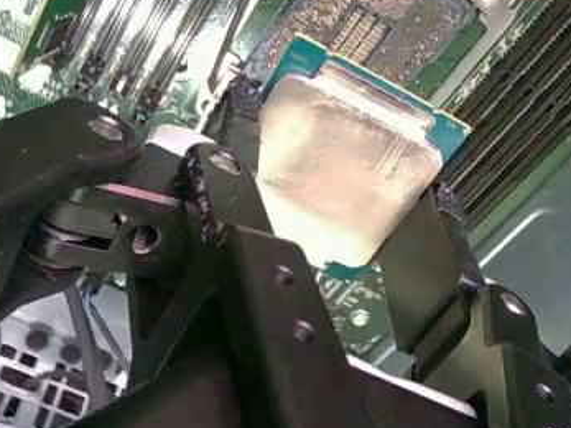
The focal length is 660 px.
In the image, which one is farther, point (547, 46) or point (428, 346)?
point (547, 46)

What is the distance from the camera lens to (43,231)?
97 millimetres

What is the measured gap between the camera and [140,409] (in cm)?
6.7

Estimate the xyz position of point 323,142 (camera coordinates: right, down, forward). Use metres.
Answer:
(0.008, -0.016, 0.143)

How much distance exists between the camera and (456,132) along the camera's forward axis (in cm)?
14.4

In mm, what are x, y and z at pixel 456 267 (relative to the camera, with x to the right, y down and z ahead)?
(33, 10, 127)

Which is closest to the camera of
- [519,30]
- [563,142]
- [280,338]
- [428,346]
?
[280,338]

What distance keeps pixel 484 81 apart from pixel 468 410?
0.487ft

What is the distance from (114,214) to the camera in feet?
0.336

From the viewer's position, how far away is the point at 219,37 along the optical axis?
20.8cm

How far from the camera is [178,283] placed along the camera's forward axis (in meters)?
0.109

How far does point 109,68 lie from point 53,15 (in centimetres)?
3.4

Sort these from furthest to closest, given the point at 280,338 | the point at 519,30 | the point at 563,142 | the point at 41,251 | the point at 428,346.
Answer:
the point at 563,142 → the point at 519,30 → the point at 428,346 → the point at 41,251 → the point at 280,338

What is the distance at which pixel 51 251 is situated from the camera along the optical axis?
0.097 m

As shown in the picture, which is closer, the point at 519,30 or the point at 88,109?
the point at 88,109

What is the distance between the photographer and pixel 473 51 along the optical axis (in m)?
0.210

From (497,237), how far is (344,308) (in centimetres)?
7.0

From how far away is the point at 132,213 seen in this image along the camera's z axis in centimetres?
10.3

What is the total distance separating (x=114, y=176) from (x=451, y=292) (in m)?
0.066

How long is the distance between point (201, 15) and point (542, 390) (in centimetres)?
15.4

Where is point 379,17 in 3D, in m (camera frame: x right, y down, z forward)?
(0.029, -0.061, 0.203)

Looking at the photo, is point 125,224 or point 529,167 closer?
point 125,224
